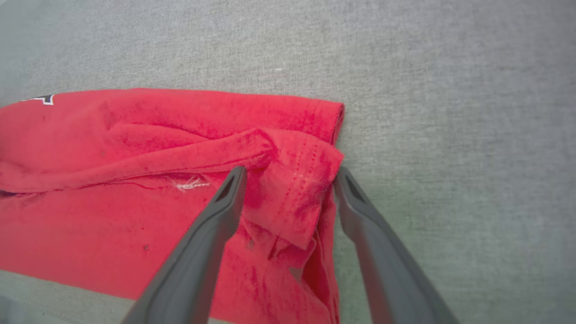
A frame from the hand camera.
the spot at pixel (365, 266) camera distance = 7 centimetres
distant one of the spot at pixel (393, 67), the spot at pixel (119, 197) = the spot at pixel (119, 197)
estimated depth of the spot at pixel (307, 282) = 11 centimetres
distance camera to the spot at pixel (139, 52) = 17 centimetres
